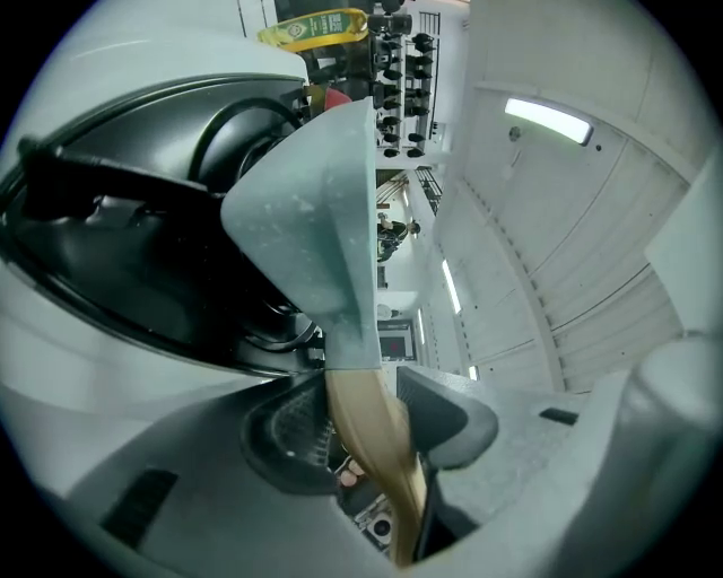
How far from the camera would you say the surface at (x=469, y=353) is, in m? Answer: The camera is 2.958 m from the surface at (x=469, y=353).
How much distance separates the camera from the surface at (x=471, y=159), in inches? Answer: The depth is 99.8 in.
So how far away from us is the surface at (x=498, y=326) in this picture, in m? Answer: That's 2.196 m.
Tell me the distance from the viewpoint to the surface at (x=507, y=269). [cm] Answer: Estimated at 181.6 cm.
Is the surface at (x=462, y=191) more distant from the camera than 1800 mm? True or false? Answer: True
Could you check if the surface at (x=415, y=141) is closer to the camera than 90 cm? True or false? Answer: False
